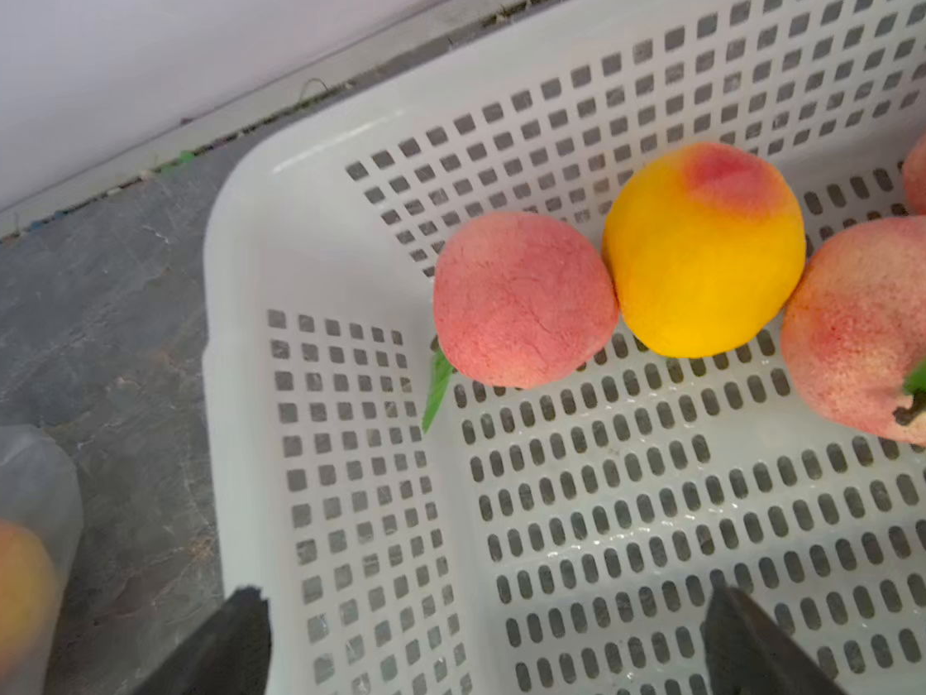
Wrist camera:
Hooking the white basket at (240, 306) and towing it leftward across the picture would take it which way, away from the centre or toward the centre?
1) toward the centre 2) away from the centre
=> 2
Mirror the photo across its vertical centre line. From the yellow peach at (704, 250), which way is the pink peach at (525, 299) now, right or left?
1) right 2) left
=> 1
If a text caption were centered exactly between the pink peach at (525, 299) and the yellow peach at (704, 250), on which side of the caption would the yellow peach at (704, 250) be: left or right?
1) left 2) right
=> 2
